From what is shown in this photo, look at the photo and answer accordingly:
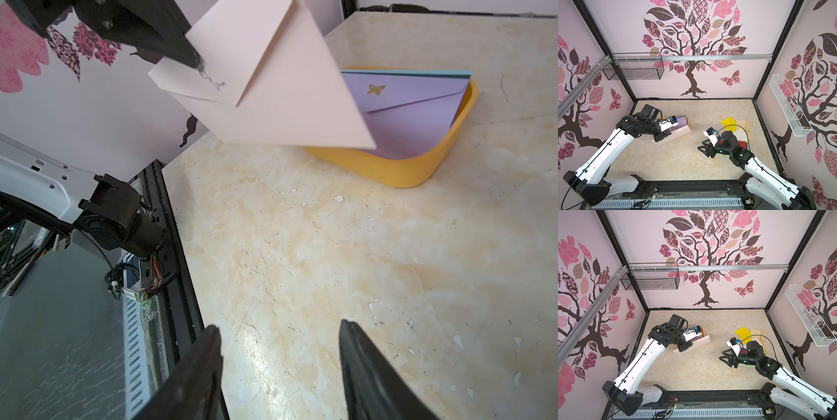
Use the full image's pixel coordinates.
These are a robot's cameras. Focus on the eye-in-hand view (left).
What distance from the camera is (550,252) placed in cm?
22.5

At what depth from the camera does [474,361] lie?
0.688 feet

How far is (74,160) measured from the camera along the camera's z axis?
23.67 inches

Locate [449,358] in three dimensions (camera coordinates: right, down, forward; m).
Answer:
(0.156, 0.126, 0.217)

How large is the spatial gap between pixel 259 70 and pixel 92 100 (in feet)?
2.000

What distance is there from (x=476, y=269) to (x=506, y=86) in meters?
0.279

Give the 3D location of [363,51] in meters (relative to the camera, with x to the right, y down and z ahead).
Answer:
(0.198, -0.346, 0.539)

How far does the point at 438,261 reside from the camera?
260 millimetres

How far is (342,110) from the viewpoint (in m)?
0.137

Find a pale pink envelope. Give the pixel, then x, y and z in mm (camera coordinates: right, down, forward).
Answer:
(279, 109), at (0, -70, 174)

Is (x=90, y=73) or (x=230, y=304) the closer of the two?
(x=230, y=304)

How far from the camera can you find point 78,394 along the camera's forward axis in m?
0.363

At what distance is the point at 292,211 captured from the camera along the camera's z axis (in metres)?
0.382

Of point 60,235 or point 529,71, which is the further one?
point 60,235

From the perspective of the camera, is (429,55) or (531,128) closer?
(531,128)

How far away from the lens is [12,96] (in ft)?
1.601

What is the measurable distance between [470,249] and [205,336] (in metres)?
0.286

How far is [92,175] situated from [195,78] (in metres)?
0.265
